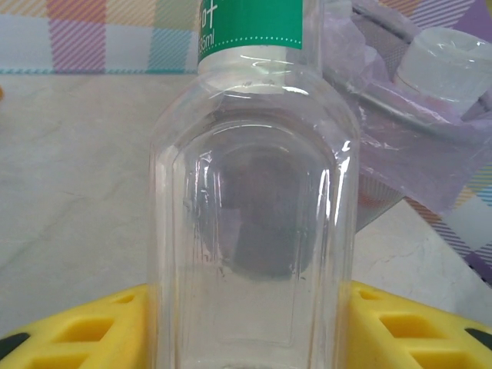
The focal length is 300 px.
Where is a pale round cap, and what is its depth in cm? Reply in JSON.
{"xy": [453, 61], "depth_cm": 17.9}
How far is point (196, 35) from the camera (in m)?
0.643
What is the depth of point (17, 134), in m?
0.406
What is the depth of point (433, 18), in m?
0.600
